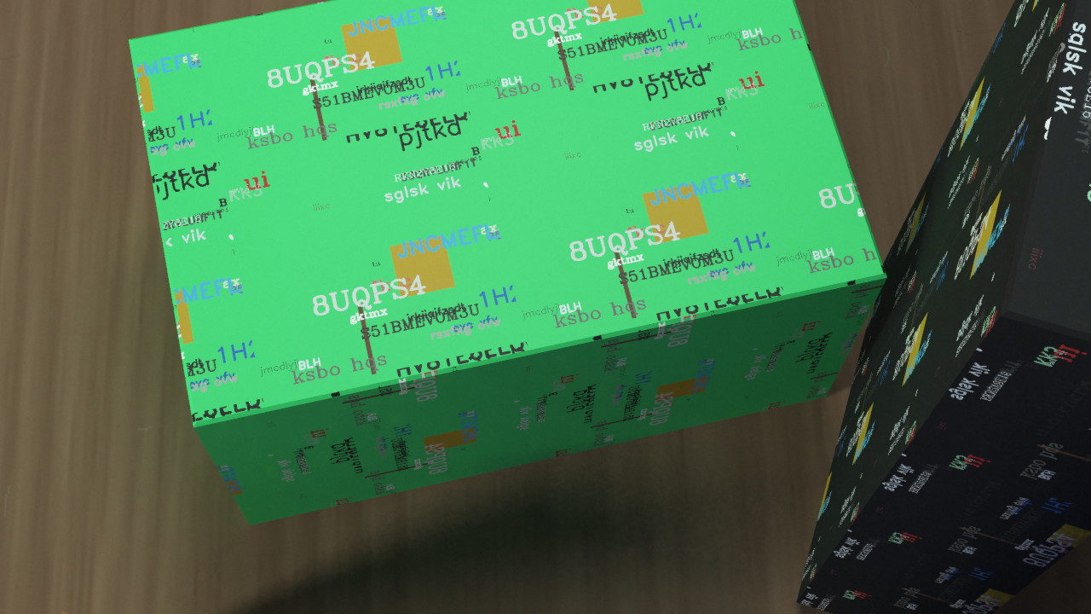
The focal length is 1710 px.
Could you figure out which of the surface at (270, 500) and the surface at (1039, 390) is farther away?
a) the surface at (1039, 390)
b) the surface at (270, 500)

b)

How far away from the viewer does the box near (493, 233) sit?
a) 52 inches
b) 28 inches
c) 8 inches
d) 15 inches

d)

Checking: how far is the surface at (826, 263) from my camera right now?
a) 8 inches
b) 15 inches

b)

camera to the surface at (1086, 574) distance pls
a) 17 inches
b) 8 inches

a)

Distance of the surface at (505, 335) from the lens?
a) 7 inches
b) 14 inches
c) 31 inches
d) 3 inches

b)

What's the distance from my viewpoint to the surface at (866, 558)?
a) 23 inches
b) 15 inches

b)

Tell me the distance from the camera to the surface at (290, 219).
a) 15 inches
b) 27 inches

a)

